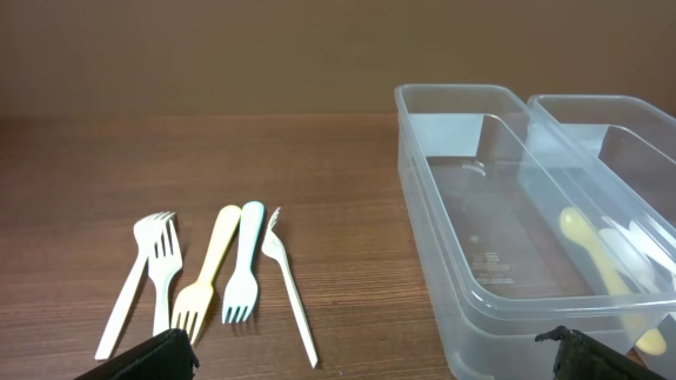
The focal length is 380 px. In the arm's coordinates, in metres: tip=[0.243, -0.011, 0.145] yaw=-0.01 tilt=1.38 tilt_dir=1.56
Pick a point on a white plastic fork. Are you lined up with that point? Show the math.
White plastic fork: at (240, 294)
Going straight down, the gripper lands: below the picture
Gap right in the picture ≈ -0.100 m
Gap up in the picture ≈ 0.143 m
Picture right, in the arm's axes = (cos(yaw), sin(yaw)) = (cos(-0.01), sin(-0.01)) = (1.000, -0.010)
Picture up, in the arm's axes = (-sin(yaw), cos(yaw)) = (0.010, 1.000)
Move = gap right · picture right + gap up · picture up = -0.100 · (1.000, -0.010) + 0.143 · (0.010, 1.000) = (-0.099, 0.144) m
Target = tip + move = (0.243, -0.011) + (-0.099, 0.144) = (0.144, 0.133) m
Length of the move = √((-0.099)² + 0.144²) = 0.175 m
Lined up (within 0.02 m)? 0.175 ≥ 0.02, so no
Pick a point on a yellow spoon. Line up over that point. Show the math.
Yellow spoon: at (577, 228)
Going straight down, the gripper lands: below the picture
Gap right in the picture ≈ 0.180 m
Gap up in the picture ≈ 0.202 m
Picture right, in the arm's axes = (cos(yaw), sin(yaw)) = (cos(-0.01), sin(-0.01)) = (1.000, -0.010)
Picture up, in the arm's axes = (-sin(yaw), cos(yaw)) = (0.010, 1.000)
Move = gap right · picture right + gap up · picture up = 0.180 · (1.000, -0.010) + 0.202 · (0.010, 1.000) = (0.182, 0.200) m
Target = tip + move = (0.243, -0.011) + (0.182, 0.200) = (0.425, 0.189) m
Length of the move = √(0.182² + 0.200²) = 0.270 m
Lined up to begin with (within 0.02 m)? 0.270 ≥ 0.02, so no
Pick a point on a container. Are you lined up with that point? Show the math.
Container: at (509, 204)
Going straight down, the gripper lands: below the picture
Gap right in the picture ≈ 0.152 m
Gap up in the picture ≈ 0.286 m
Picture right, in the arm's axes = (cos(yaw), sin(yaw)) = (cos(-0.01), sin(-0.01)) = (1.000, -0.010)
Picture up, in the arm's axes = (-sin(yaw), cos(yaw)) = (0.010, 1.000)
Move = gap right · picture right + gap up · picture up = 0.152 · (1.000, -0.010) + 0.286 · (0.010, 1.000) = (0.155, 0.284) m
Target = tip + move = (0.243, -0.011) + (0.155, 0.284) = (0.398, 0.273) m
Length of the move = √(0.155² + 0.284²) = 0.324 m
Lined up (within 0.02 m)? 0.324 ≥ 0.02, so no
